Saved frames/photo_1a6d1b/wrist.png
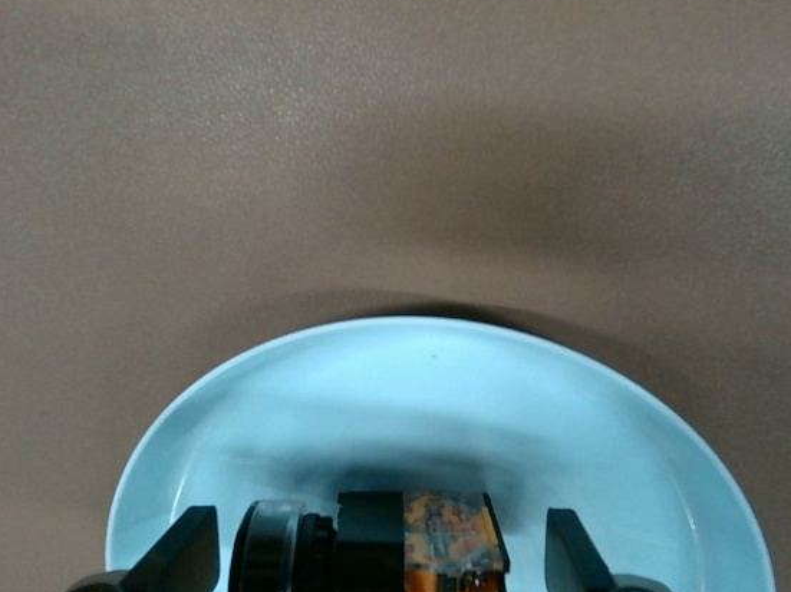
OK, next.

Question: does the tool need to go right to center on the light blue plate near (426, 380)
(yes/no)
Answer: Yes.

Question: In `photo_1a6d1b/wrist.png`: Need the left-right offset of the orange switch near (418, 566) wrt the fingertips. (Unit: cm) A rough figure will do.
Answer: right: 1

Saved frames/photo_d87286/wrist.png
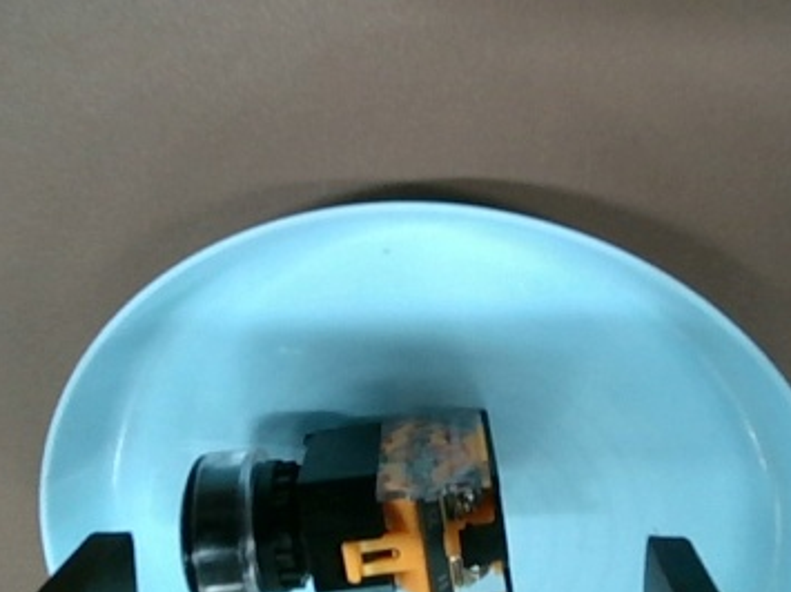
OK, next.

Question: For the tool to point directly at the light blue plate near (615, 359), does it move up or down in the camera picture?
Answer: up

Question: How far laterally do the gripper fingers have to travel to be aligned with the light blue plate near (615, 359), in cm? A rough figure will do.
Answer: right: 5

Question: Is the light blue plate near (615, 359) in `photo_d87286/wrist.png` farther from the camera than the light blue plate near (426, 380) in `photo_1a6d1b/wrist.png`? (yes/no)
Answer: Yes.

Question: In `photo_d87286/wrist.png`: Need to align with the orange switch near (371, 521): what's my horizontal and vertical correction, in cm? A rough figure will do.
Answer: left: 0, then up: 1

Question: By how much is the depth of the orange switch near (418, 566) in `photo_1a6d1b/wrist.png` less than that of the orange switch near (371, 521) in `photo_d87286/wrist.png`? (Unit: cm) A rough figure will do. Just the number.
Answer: 4

